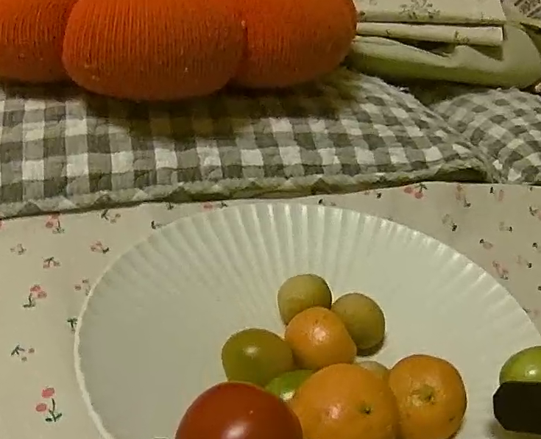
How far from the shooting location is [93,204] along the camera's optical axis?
354 mm

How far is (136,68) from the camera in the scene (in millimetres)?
359

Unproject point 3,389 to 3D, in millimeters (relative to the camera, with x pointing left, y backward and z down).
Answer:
(125, -226, 76)

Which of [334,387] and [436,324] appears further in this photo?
[436,324]

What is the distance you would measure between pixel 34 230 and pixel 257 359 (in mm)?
193

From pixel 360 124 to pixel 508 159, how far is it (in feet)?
0.530

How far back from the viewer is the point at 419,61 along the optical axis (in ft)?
1.949

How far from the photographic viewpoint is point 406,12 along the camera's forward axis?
1.939ft

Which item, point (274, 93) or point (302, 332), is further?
point (274, 93)

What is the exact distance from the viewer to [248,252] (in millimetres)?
298

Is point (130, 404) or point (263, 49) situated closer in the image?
point (130, 404)

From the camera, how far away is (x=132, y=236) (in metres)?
0.343

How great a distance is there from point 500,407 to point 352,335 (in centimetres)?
8.9

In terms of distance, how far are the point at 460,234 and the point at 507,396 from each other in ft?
0.759

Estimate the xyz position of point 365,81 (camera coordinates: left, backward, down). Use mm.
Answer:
(-98, -554, -146)

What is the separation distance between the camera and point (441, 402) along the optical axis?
0.195 meters

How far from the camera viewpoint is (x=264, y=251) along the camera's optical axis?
0.986ft
